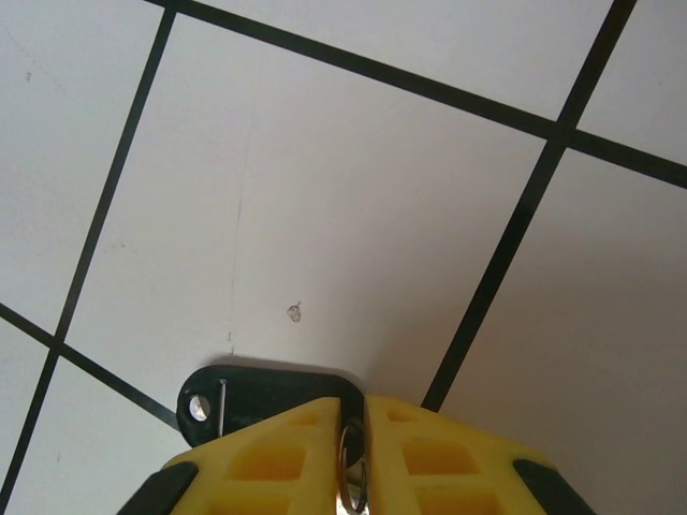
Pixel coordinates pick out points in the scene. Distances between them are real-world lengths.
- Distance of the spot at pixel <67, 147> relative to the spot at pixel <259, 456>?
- 10.3 centimeters
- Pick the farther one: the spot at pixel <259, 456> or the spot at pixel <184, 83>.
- the spot at pixel <184, 83>
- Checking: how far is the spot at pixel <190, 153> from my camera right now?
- 10.8 centimeters
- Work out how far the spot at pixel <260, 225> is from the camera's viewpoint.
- 10.3 centimeters
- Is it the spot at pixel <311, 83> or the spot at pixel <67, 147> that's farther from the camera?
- the spot at pixel <67, 147>
